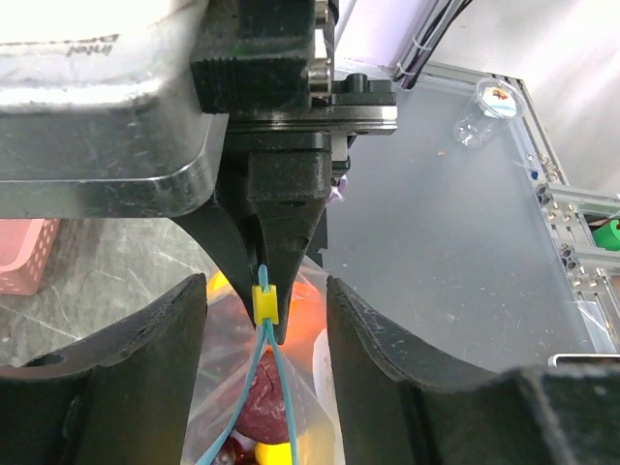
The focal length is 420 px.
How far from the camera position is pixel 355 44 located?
2.476 ft

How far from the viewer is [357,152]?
0.664 m

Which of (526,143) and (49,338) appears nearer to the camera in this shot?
(49,338)

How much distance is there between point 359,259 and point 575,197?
431mm

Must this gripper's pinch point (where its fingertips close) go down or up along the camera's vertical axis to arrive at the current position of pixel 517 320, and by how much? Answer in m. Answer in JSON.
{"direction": "down", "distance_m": 0.102}

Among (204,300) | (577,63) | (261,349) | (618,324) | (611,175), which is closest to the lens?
(204,300)

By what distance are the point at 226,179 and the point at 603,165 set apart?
1.640 m

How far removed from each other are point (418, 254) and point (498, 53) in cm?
64.1

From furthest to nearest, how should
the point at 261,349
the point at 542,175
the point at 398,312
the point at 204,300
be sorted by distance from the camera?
the point at 542,175
the point at 398,312
the point at 261,349
the point at 204,300

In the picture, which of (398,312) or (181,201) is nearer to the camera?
(181,201)

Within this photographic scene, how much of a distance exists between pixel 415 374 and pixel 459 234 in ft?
1.985

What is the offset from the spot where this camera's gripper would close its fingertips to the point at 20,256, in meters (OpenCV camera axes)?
(-0.248, 0.003, 0.214)

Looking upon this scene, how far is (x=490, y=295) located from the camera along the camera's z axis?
1.949 ft

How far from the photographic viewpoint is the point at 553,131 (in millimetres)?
1250

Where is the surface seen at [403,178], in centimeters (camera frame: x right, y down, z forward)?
(14.5, -8.4, 66.4)

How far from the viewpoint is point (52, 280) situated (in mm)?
440

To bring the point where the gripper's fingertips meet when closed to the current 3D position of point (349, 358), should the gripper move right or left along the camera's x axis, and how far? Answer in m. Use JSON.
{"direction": "right", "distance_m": 0.025}

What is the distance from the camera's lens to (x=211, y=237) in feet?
0.450

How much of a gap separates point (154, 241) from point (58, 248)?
0.348 feet

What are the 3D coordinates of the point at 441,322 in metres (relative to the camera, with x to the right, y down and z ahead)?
(0.169, 0.116, 0.550)

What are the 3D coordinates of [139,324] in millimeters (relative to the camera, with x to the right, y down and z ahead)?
(-40, 22, 96)

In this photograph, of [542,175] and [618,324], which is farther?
[542,175]

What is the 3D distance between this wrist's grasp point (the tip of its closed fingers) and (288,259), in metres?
0.012

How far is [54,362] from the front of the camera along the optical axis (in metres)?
0.072

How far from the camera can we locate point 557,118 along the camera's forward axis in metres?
1.201

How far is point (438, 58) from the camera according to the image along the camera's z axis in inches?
36.86

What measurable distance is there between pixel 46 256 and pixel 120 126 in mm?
469
